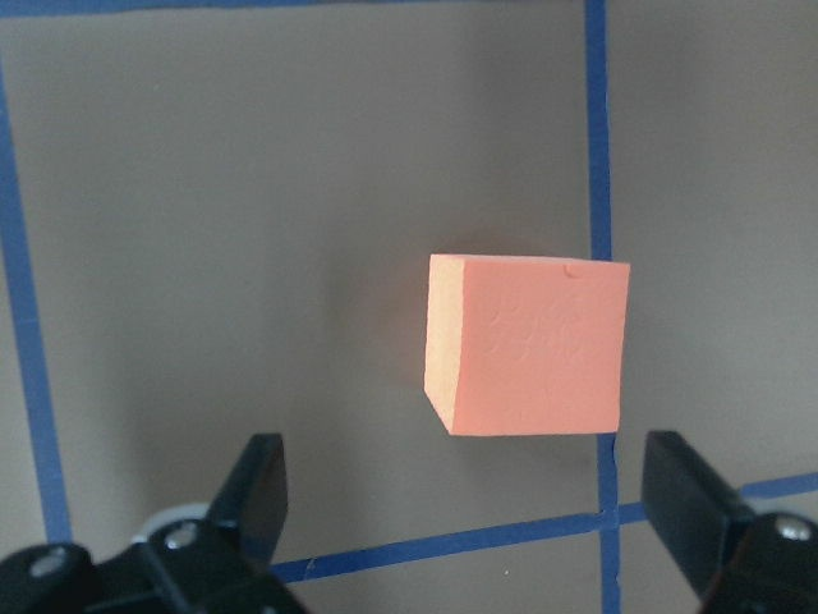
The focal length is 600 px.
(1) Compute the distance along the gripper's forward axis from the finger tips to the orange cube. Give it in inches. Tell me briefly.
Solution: Approximately 2.0 inches.
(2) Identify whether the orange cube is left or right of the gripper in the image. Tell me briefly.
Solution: Pretty sure it's right.
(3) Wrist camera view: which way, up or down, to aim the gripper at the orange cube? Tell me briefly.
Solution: Needs to go up.
